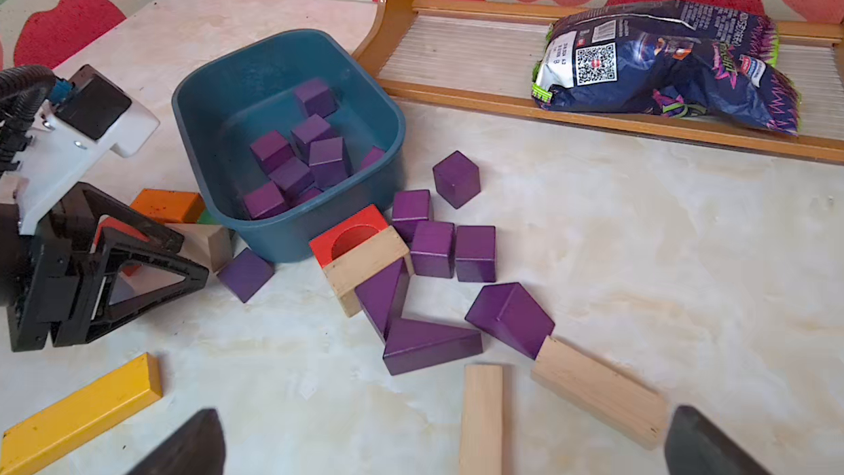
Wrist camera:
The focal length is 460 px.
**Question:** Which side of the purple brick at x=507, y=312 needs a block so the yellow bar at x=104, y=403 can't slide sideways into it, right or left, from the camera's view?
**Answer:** Left.

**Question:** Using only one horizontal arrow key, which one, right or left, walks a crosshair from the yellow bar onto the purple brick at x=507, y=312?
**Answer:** Right.

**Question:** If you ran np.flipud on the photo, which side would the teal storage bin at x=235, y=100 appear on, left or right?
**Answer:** Left.

